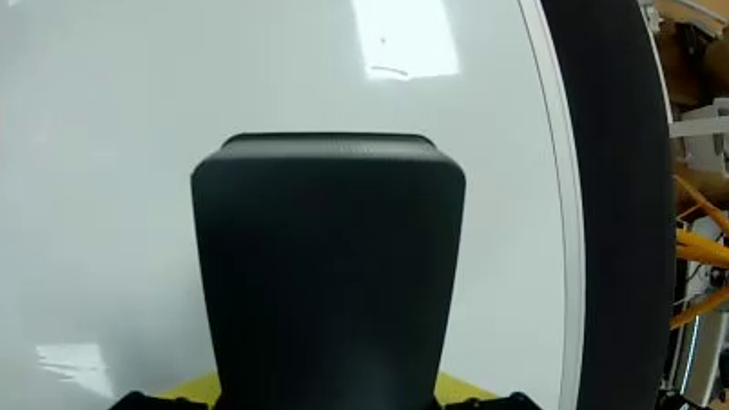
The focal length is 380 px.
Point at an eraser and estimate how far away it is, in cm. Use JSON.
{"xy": [329, 322], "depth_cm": 7.6}
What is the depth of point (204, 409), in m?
0.084
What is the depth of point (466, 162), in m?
0.181
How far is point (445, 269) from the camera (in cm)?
7.3
